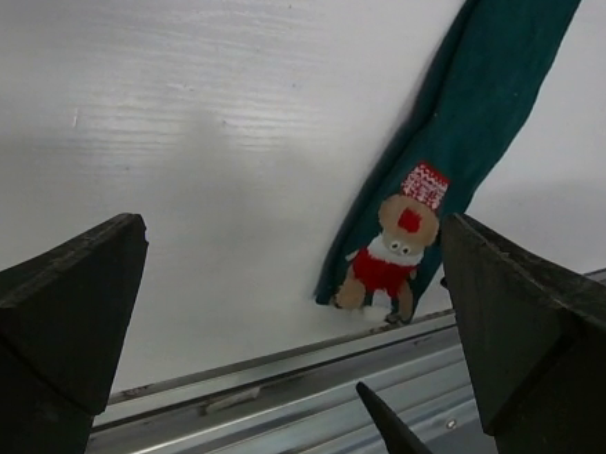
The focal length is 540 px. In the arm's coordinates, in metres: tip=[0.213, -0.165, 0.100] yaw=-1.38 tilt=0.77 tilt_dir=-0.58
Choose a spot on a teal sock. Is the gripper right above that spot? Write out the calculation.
Teal sock: at (494, 57)
Spot straight below the gripper: (170, 136)
Offset right in the picture ≈ 0.188 m
Offset up in the picture ≈ 0.015 m
Picture right, in the arm's axes = (cos(yaw), sin(yaw)) = (cos(-1.38), sin(-1.38)) = (0.190, -0.982)
Picture up, in the arm's axes = (-sin(yaw), cos(yaw)) = (0.982, 0.190)
Move = offset right × picture right + offset up × picture up = 0.188 × (0.190, -0.982) + 0.015 × (0.982, 0.190) = (0.050, -0.182) m
Goal = tip + move = (0.213, -0.165) + (0.050, -0.182) = (0.263, -0.347) m
Length of the move = √(0.050² + (-0.182)²) = 0.189 m
Lined up (within 0.02 m)? 0.189 ≥ 0.02, so no
